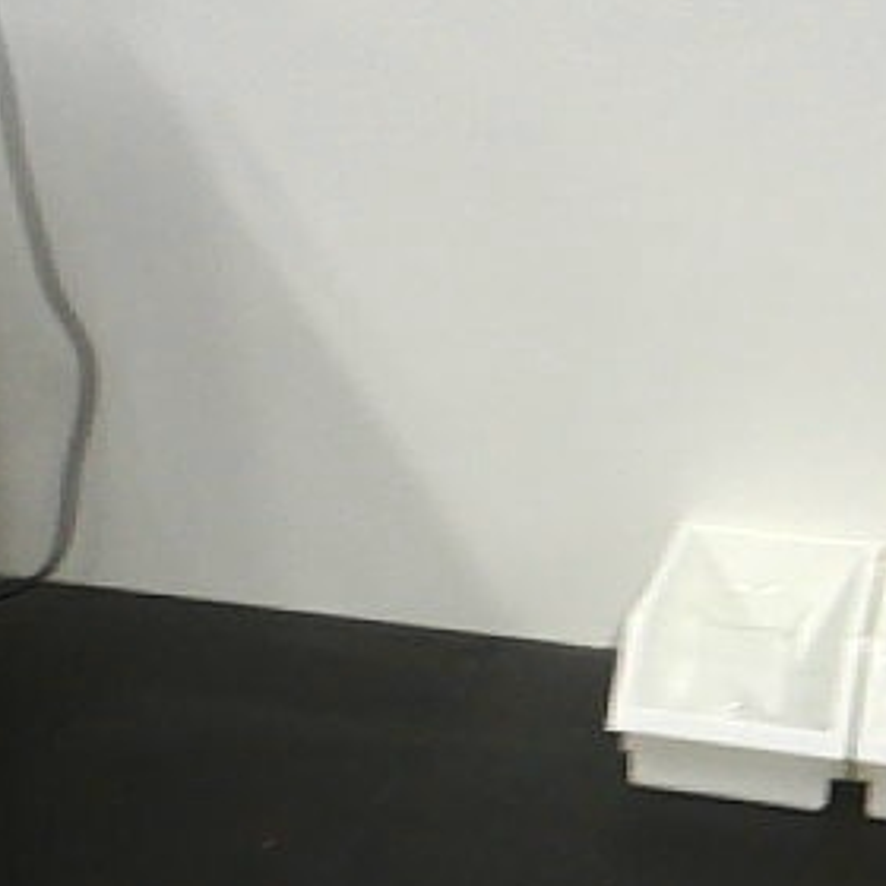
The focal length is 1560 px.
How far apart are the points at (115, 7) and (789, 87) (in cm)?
54.3
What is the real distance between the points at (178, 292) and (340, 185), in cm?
17.4
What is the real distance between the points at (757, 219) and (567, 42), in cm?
18.9
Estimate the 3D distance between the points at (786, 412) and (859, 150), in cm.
19.4
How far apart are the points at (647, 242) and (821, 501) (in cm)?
23.6
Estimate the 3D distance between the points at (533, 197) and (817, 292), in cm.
22.8
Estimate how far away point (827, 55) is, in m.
1.084
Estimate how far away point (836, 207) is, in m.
1.114
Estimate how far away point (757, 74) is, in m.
1.102
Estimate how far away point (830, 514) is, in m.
1.195
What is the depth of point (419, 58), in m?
1.167
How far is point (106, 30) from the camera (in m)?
1.246
